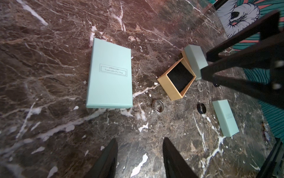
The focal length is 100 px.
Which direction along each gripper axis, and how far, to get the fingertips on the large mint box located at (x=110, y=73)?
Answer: 0.036 metres to the left, then 0.046 metres up, then 0.052 metres forward
